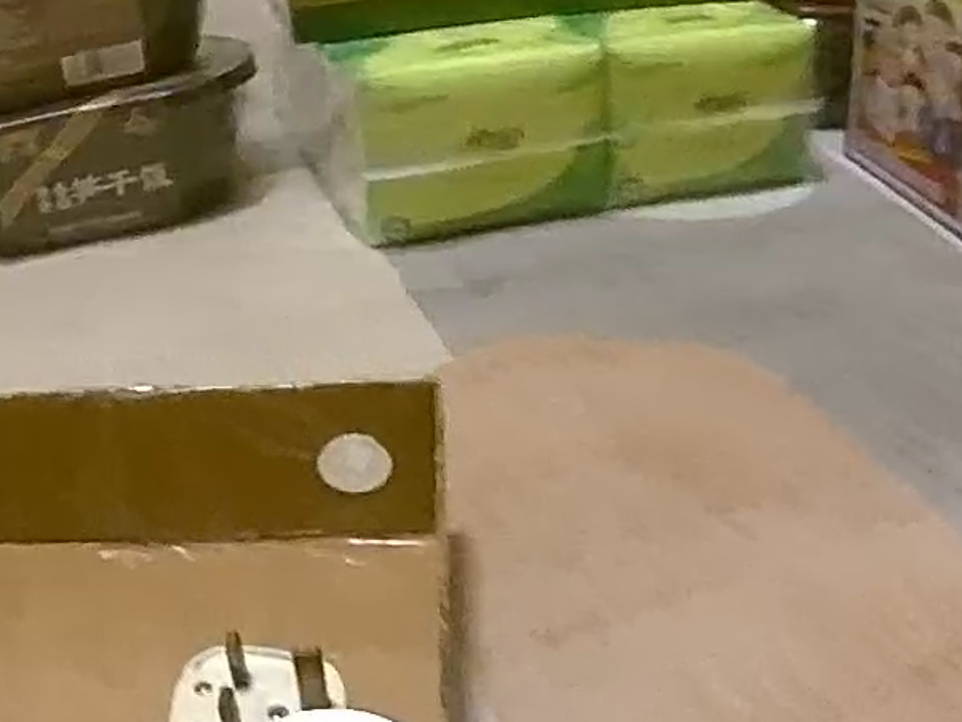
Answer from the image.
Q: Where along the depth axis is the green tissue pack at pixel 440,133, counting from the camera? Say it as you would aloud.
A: Fifty-six centimetres.
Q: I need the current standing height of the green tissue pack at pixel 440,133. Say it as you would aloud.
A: Nine centimetres.
